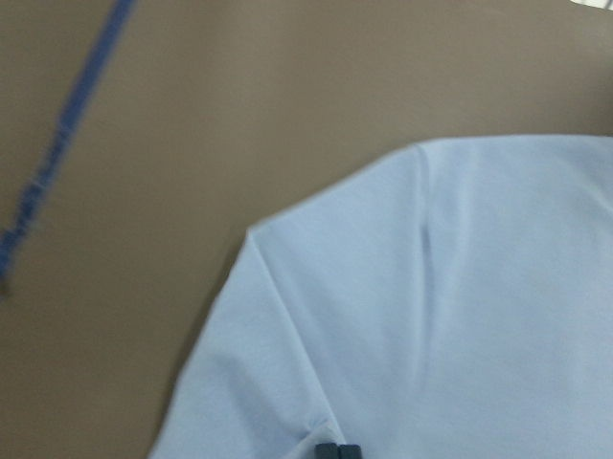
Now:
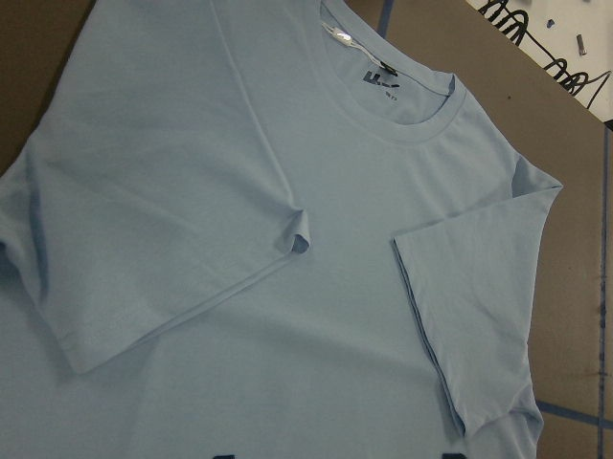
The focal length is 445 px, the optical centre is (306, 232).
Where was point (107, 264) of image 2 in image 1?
out of view
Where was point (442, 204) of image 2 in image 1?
out of view
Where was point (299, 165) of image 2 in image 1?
out of view
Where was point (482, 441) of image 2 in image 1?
out of view
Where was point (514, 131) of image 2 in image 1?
out of view
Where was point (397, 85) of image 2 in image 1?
out of view
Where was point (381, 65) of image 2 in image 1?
out of view
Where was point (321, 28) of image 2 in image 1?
out of view
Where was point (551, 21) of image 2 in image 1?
out of view
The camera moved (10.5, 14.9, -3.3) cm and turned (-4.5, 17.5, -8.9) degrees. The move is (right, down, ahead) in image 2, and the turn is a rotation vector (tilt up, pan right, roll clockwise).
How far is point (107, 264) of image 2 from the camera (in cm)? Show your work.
Match in image 1: out of view, so can't triangulate
Estimated depth ≈ 25.2 cm
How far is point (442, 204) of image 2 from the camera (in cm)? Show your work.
Match in image 1: out of view, so can't triangulate
Estimated depth ≈ 41.4 cm
